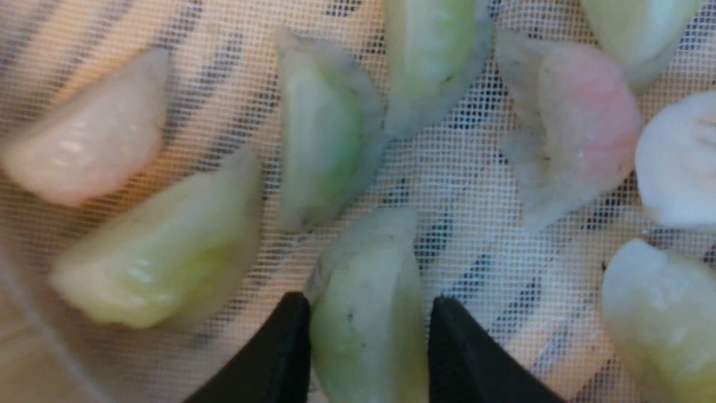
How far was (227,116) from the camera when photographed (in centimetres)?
12.0

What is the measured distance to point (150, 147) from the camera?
0.11m

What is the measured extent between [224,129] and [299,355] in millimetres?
59

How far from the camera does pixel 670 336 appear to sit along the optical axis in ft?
0.35

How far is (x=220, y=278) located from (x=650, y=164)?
0.309 ft

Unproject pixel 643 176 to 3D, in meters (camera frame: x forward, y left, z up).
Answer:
(0.104, -0.058, 0.006)

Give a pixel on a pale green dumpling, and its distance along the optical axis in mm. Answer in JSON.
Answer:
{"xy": [366, 263], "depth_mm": 103}

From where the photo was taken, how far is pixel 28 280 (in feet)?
0.41

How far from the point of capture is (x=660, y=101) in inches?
4.64

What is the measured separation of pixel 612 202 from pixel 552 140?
2.2 cm

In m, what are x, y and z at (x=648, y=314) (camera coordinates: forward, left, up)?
(0.110, -0.063, -0.023)

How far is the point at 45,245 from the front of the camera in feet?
0.40

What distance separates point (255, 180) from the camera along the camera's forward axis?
11.6 cm

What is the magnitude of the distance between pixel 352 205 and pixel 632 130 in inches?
2.47

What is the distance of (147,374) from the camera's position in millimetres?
124
